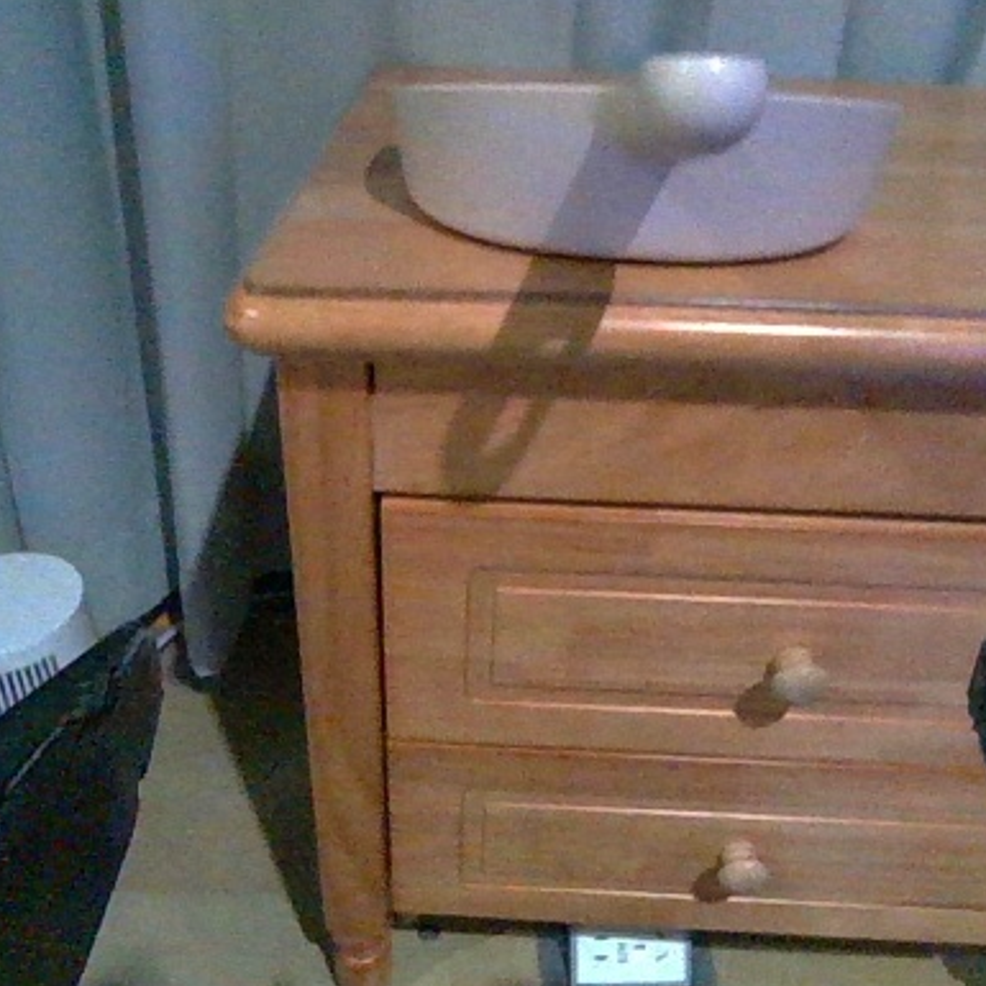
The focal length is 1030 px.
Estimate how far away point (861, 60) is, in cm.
69.0
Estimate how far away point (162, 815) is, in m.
0.772
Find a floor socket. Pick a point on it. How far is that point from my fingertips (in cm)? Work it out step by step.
Where the fingertips would meet: at (561, 670), depth ~ 10.2 cm
Floor socket: at (626, 959), depth ~ 63.7 cm
Ahead = object depth - fingertip depth = 63.7 - 10.2 = 53.5 cm
Right of the fingertips ~ 8.8 cm
Down from the fingertips ~ 29.4 cm
Total distance = sqrt(ahead**2 + right**2 + down**2) = sqrt(53.5**2 + 8.8**2 + 29.4**2) = 61.7 cm
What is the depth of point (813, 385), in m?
0.389
